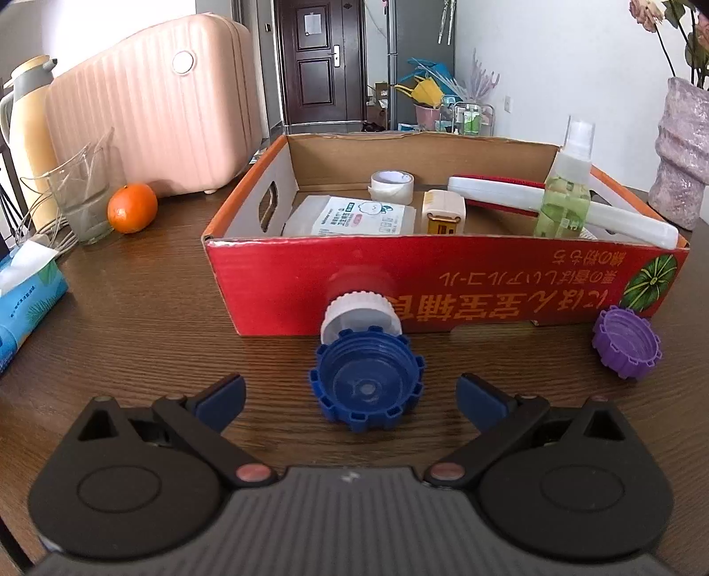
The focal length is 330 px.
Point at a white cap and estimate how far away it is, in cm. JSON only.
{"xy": [361, 312], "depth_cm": 16.4}
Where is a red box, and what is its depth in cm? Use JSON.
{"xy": [443, 274], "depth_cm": 16.4}
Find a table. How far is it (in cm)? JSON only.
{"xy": [155, 310], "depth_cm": 22.5}
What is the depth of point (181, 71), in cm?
27.0
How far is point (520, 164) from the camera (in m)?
0.340
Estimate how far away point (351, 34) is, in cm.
338.7
